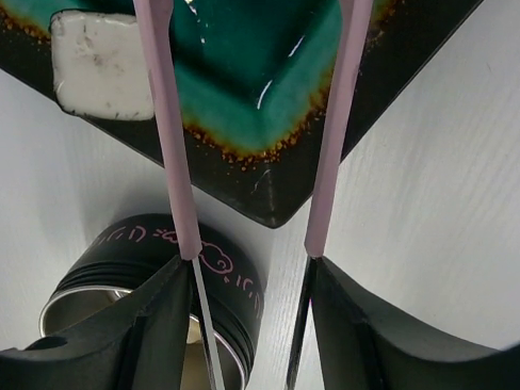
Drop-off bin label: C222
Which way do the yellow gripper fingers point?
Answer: They're pink, not yellow, and point upward.
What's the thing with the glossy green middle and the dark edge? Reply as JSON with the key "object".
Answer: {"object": "plate"}
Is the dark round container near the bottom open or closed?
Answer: The container is open, with its inside visible.
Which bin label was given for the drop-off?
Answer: The drop-off bin label is C222.
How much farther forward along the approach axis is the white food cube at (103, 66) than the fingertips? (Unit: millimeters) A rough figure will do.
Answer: 63 millimetres
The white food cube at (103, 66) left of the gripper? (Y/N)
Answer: Y
